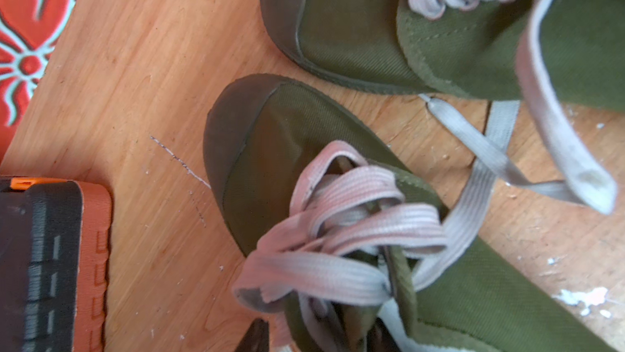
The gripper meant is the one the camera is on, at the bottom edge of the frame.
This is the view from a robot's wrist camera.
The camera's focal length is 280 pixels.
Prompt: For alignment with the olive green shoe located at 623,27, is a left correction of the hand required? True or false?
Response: False

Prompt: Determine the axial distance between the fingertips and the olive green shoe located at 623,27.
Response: Approximately 2.1 cm.

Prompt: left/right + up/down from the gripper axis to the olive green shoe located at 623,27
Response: Right: 8.3 cm, then up: 8.7 cm.

